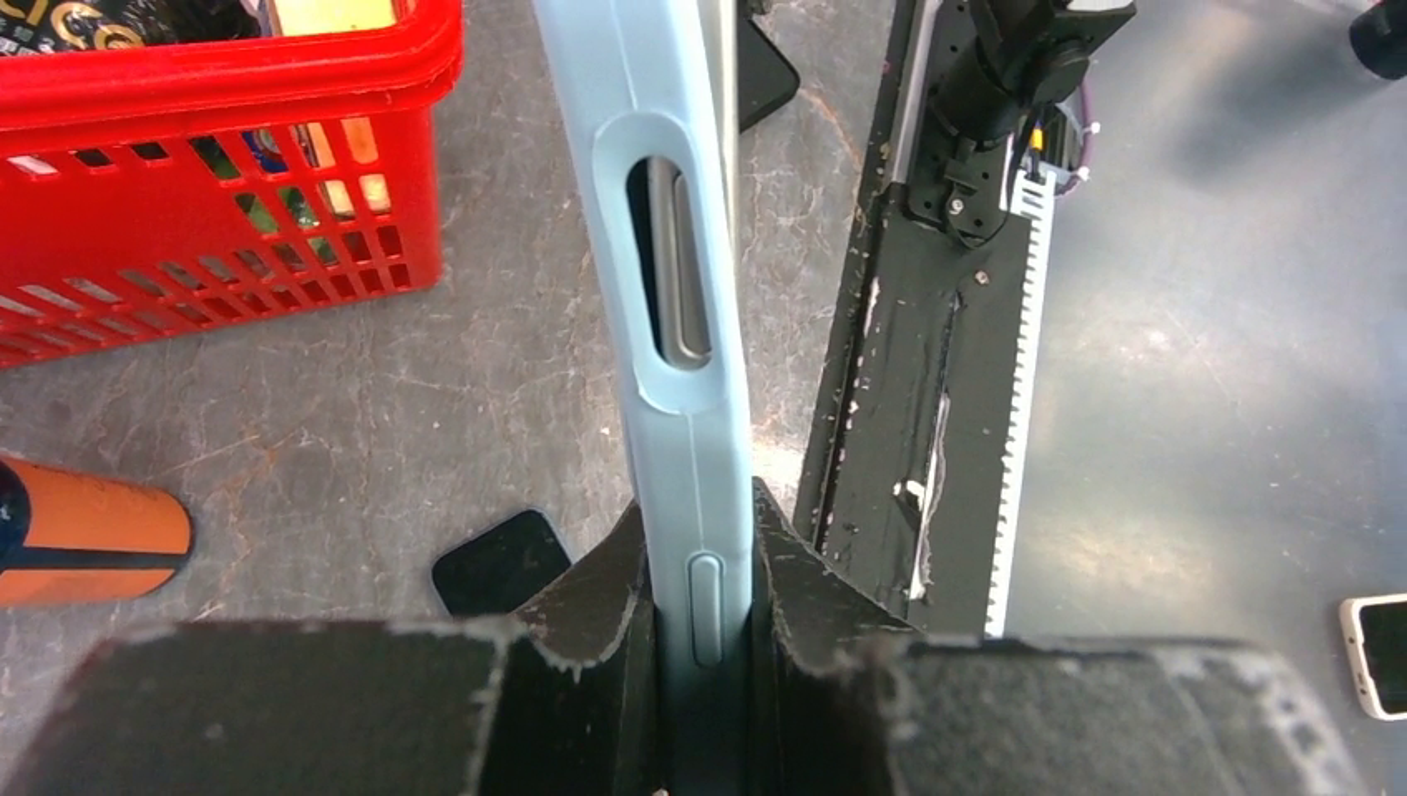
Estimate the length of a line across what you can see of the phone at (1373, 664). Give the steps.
Real span ≈ 8.0 cm
Edges: (1373, 597), (1373, 717)
Span in pixels = 717 - 597 = 120 px
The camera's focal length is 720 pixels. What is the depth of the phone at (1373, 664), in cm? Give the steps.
Depth = focal length * real span / span in pixels = 720 * 8.0 / 120 = 48.0 cm
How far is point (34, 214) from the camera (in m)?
0.24
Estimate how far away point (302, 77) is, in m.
0.19
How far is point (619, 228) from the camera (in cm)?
6.0
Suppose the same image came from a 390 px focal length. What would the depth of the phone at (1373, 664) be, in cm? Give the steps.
Depth = focal length * real span / span in pixels = 390 * 8.0 / 120 = 26.0 cm
